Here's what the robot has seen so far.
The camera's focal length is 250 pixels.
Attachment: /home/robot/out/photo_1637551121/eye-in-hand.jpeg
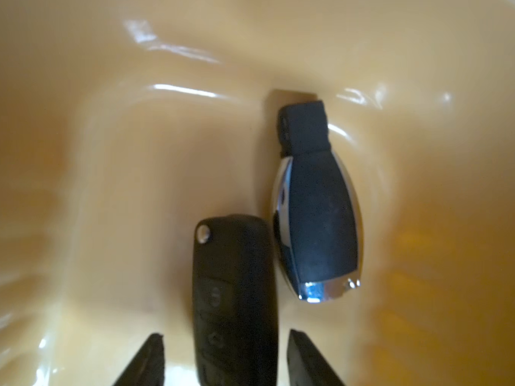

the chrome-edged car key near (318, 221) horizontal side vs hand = right
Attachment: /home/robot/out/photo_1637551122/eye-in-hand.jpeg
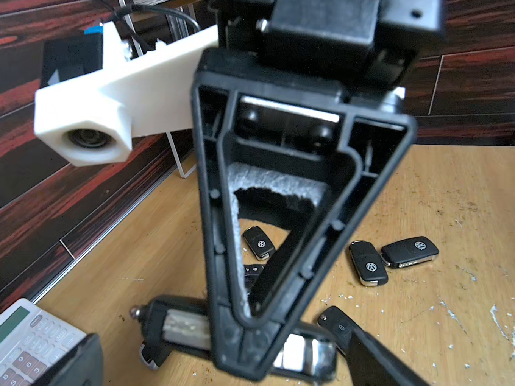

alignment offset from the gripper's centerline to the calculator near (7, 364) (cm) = 28.9 left, then 25.0 down
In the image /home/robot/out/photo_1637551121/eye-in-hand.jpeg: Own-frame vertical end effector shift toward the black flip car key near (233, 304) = up
